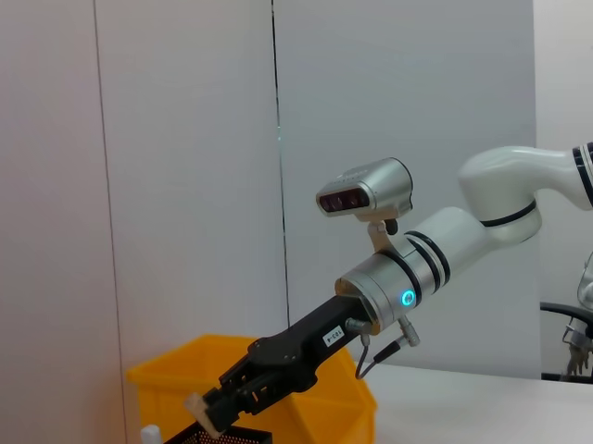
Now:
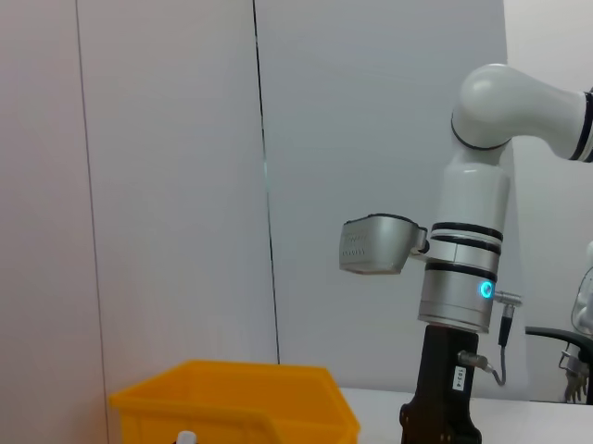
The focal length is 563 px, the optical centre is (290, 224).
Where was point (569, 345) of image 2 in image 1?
[573, 320]
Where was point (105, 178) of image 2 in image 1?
[120, 150]
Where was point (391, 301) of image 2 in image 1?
hidden
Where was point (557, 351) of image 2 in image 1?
[562, 326]
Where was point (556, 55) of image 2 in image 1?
[572, 24]
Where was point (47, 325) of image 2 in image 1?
[64, 299]
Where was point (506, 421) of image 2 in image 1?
[519, 400]
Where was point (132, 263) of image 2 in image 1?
[148, 236]
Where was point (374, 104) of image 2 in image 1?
[394, 75]
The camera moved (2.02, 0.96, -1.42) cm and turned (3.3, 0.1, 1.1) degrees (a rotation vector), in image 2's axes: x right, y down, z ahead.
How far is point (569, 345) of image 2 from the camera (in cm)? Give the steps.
In image 1: (573, 320)
Lens distortion: small
Corrected for the turn = (573, 320) rotated by (-3.3, -0.1, -1.1) degrees = (577, 348)
Shift in x = 577 - 569 = 8 px, too small to triangulate
Estimated depth ≈ 196.3 cm
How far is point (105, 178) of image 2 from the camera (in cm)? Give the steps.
In image 1: (120, 150)
Lens distortion: small
Corrected for the turn = (120, 150) rotated by (-3.3, -0.1, -1.1) degrees = (119, 186)
Shift in x = 119 - 105 = 14 px
Pixels from centre = 119 - 290 = -171 px
Depth = (focal length * move right - pixels from centre * move ahead) / shift = (563 * 2.02 - (-171) * (-1.42)) / 14 = (1137.26 - 242.82) / 14 = 894.44 / 14 = 63.9 cm
